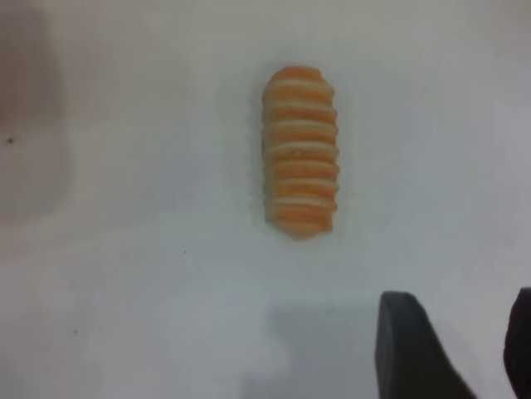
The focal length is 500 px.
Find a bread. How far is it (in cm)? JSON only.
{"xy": [299, 150], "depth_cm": 40.7}
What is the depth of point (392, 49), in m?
0.48
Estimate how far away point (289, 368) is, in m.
0.41
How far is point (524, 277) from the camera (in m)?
0.43
